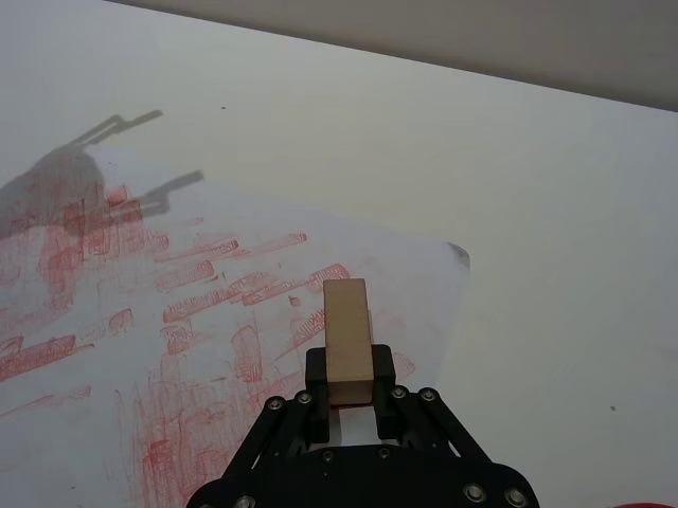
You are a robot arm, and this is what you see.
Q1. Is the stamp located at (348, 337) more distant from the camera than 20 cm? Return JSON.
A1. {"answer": false}

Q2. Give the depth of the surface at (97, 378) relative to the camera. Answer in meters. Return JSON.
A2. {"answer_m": 0.196}

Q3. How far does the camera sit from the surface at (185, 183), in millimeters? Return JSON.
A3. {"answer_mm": 263}

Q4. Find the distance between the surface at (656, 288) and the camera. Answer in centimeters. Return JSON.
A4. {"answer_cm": 18.9}

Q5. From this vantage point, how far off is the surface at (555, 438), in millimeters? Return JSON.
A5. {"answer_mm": 158}

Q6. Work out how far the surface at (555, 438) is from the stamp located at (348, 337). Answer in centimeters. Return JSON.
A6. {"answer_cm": 8.8}

